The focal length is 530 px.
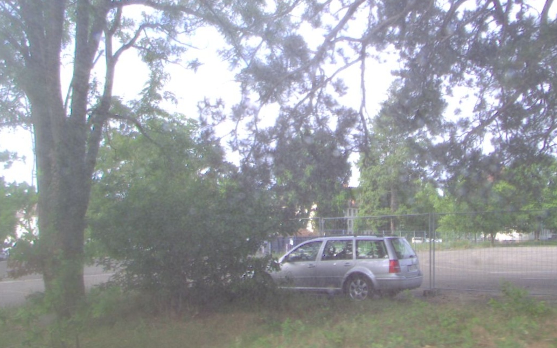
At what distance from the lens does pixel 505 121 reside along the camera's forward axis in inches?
464

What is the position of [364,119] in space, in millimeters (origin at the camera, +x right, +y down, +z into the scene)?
(1522, -906, 9343)

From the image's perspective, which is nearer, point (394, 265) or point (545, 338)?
point (545, 338)

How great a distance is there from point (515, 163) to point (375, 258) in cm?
359

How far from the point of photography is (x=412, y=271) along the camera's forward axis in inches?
439

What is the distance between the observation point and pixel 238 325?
316 inches

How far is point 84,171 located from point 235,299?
3.32 m

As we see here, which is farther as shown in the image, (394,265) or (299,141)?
(394,265)

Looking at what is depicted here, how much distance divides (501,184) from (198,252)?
22.8ft

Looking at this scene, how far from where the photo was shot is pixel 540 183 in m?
12.4

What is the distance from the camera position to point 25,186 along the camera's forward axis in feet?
18.5

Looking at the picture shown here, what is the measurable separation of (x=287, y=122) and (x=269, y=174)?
0.91 meters

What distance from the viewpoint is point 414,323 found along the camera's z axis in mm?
6211

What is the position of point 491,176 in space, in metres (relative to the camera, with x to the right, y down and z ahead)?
(5.01, 0.04, 12.24)

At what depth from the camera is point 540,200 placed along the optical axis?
39.3 feet

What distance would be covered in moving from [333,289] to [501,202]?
423cm

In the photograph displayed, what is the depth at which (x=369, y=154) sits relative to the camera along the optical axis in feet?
32.5

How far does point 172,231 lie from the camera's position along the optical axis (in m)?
8.40

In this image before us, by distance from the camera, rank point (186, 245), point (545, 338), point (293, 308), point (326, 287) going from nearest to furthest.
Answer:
point (545, 338) → point (186, 245) → point (293, 308) → point (326, 287)

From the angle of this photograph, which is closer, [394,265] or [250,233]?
[250,233]

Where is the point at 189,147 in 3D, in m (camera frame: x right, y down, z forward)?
(-1.74, -0.49, 10.75)

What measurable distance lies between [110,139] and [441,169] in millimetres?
7745

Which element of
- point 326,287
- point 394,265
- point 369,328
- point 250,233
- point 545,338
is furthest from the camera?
point 326,287
